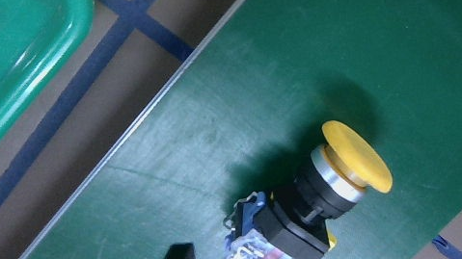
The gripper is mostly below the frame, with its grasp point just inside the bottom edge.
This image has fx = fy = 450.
For the fingers to line up with the button at (308, 204), the hand should shift 0.006m left.
On the wrist cam picture, the button at (308, 204) is away from where the fingers aim, vertically, by 0.004m up.
In the gripper's forward direction, the gap from the tips to the button at (308, 204) measures 0.034m.
